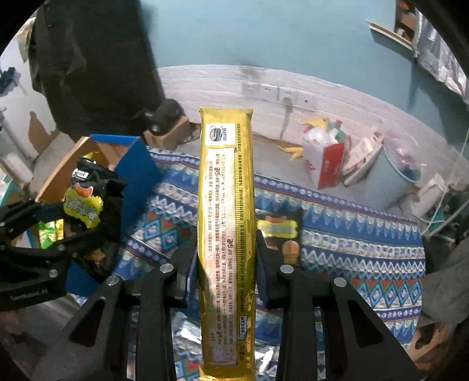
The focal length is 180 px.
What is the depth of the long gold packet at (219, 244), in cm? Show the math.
Actual size ~ 3.1 cm
Endpoints: (198, 244), (254, 244)
Apparent size = 254 - 198 = 56 px
Depth = focal length * actual size / apparent size = 180 * 3.1 / 56 = 10.0 cm
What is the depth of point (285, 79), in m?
0.638
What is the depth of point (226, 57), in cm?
65.0
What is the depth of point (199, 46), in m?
0.638
